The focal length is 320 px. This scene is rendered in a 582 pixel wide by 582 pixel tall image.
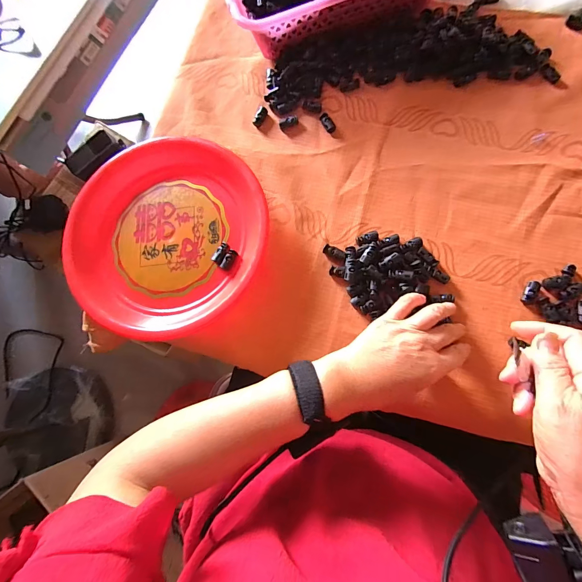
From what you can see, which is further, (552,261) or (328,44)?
(328,44)

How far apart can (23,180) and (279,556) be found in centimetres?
100.6

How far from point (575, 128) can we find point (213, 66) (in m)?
0.504

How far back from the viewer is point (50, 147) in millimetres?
630

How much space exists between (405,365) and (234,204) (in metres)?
0.282

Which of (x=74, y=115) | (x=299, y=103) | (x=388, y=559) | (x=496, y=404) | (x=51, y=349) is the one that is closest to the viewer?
(x=388, y=559)

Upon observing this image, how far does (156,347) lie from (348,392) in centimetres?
59.7

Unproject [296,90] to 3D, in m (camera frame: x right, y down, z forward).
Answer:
(0.008, -0.283, 0.458)

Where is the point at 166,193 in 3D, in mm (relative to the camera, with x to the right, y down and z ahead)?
(-167, -132, 437)

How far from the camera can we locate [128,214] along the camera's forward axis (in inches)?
17.23

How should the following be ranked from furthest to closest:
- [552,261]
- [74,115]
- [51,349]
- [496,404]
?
[51,349] → [74,115] → [552,261] → [496,404]

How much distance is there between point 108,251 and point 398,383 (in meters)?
0.386

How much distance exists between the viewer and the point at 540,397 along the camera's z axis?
9.78 inches

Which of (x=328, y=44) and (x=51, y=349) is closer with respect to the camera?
(x=328, y=44)

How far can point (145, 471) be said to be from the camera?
26.0cm

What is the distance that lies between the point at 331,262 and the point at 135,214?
0.271 meters

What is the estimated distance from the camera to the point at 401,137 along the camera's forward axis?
433 mm

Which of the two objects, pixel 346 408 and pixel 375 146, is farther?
pixel 375 146

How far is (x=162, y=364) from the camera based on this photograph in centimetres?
108.8

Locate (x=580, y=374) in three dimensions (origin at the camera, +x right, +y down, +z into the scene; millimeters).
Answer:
(219, 63, 245)

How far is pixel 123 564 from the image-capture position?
0.191m

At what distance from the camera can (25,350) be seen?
0.963 m

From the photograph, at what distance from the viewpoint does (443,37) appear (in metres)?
0.427
